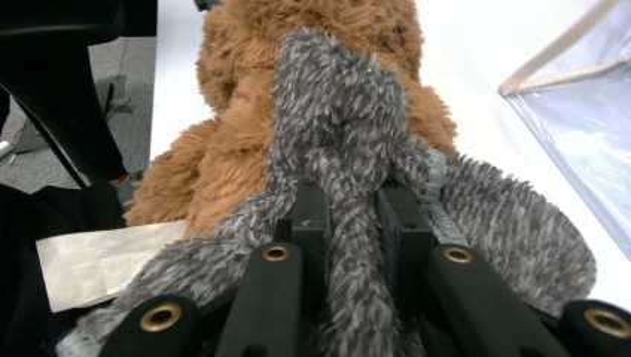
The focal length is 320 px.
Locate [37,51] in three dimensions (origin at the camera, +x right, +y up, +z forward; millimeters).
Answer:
(-271, 124, 314)

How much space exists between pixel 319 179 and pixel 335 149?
0.01m

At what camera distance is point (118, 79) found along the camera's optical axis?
1341 mm

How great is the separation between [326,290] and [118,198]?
356mm

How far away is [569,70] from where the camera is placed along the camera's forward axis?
0.29 m

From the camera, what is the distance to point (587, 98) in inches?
10.64

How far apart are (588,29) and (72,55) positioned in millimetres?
460

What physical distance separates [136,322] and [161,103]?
0.28 m

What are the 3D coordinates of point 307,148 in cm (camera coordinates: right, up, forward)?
(-0.2, 0.9, 9.7)

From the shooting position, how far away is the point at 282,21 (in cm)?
16.6

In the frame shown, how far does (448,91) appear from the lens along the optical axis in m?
0.28

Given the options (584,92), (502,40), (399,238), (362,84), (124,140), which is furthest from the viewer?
(124,140)

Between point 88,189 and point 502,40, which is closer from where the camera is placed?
point 502,40

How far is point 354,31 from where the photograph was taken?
0.531 ft

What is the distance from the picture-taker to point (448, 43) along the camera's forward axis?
31.9 centimetres

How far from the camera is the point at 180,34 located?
348mm

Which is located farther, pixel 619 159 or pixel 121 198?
pixel 121 198
